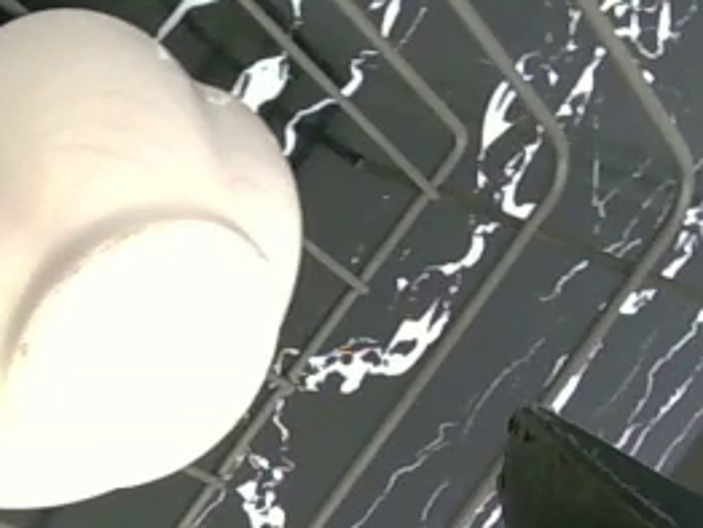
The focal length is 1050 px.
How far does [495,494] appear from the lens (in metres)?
0.388

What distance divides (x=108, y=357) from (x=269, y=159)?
0.055 m

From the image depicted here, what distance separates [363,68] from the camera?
0.270m

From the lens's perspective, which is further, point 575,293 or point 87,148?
point 575,293

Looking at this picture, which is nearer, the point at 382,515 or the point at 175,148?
the point at 175,148

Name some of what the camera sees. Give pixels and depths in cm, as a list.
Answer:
- upside-down white bowl (49,290): 15.6 cm

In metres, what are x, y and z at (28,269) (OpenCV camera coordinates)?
(-0.050, 0.001, 0.158)

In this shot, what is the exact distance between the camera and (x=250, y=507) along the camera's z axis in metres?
0.307

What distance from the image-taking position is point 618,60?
12.68 inches

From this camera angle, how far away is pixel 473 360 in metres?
0.348

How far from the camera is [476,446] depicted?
36.9 centimetres

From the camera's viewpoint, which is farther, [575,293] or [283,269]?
[575,293]

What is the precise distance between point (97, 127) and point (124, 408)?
47 mm

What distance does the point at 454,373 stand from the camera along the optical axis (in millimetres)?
345

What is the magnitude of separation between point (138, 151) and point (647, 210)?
0.248m

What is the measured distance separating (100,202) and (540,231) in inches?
7.93

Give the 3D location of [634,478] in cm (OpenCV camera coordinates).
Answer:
(2.9, 2.3, 11.3)

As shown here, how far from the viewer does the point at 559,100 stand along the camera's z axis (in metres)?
0.325
